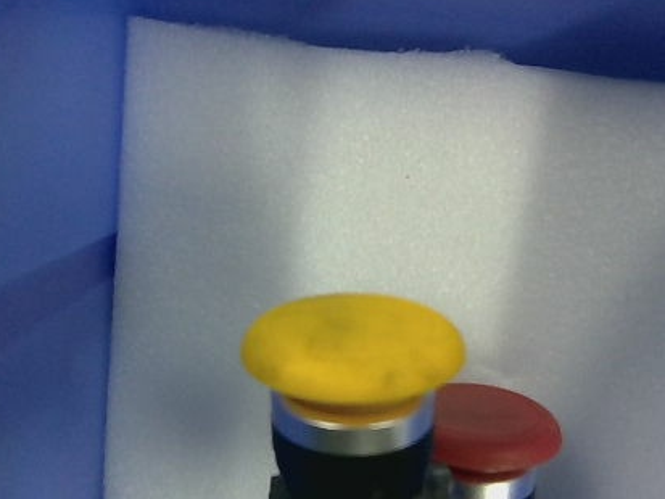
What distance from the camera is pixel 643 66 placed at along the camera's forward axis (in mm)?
192

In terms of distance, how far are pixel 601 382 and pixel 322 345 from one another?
0.102 meters

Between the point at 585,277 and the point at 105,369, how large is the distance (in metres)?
0.131

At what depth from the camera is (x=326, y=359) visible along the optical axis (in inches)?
5.36

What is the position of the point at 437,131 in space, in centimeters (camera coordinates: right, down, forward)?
(2.7, -3.0, 19.3)

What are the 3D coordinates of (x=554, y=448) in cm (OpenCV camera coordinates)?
(5.2, 4.6, 17.3)

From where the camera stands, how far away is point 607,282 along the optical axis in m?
0.201

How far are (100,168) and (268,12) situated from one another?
0.054 meters

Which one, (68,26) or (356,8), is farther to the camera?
(356,8)

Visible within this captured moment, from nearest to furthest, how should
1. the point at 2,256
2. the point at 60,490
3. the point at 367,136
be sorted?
1. the point at 2,256
2. the point at 60,490
3. the point at 367,136

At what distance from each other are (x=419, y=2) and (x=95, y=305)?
0.346ft

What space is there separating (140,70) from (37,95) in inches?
2.15

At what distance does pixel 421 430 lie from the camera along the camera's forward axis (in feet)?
0.448

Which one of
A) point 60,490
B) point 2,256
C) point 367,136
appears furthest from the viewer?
point 367,136

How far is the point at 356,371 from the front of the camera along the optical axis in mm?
134

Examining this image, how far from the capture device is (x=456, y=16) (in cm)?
17.7

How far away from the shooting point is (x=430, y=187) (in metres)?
0.196

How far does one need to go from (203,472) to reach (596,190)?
0.431 feet

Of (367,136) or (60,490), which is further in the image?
(367,136)

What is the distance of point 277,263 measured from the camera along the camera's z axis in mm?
198

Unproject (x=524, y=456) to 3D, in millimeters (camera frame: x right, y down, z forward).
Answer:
(44, 47, 170)

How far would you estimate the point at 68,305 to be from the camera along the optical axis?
16.4cm

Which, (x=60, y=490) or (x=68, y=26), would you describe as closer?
(x=68, y=26)
